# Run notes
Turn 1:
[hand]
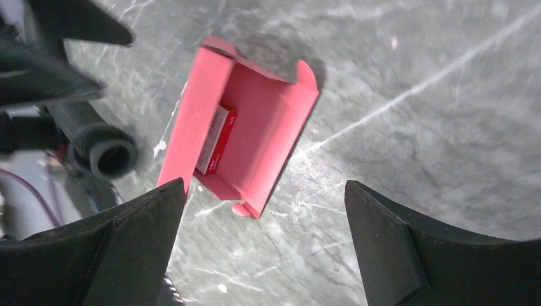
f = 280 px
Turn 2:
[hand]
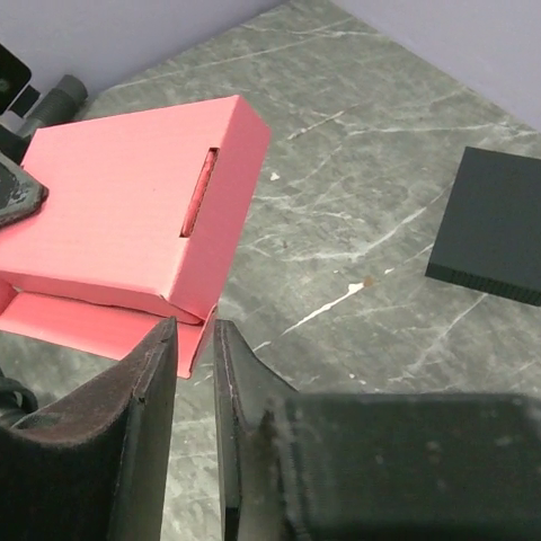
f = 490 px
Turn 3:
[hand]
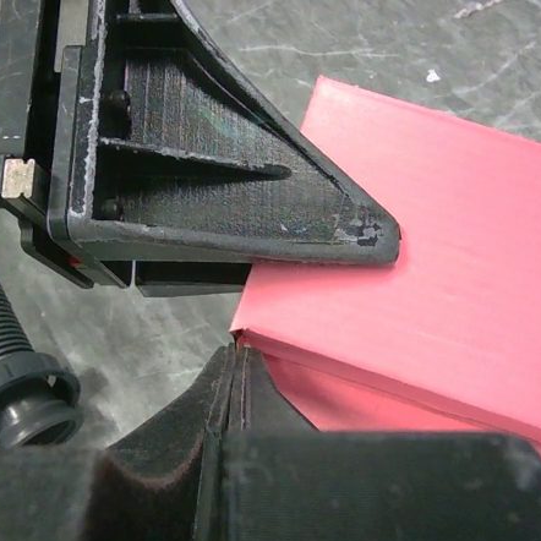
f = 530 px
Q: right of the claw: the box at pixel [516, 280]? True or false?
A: true
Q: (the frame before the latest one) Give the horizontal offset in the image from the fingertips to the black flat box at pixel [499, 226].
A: right: 27.4 cm
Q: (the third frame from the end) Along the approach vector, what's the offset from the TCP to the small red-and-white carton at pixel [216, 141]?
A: around 9.5 cm
